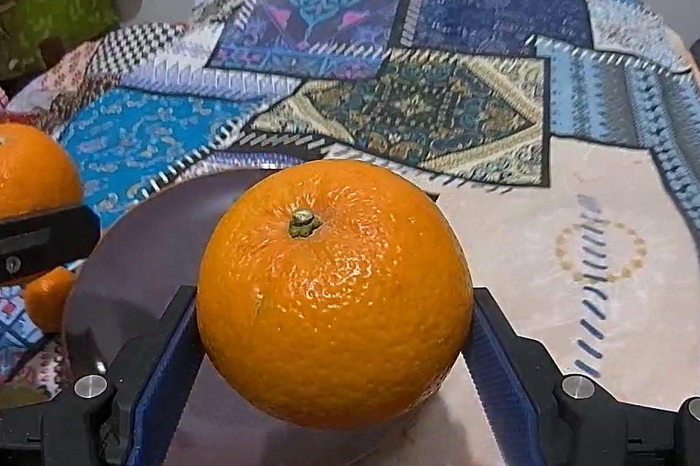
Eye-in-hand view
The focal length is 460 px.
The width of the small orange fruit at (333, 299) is 6.2 centimeters.
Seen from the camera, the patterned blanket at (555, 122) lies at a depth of 36.3 centimeters.
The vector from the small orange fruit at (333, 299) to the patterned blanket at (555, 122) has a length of 34.8 centimeters.
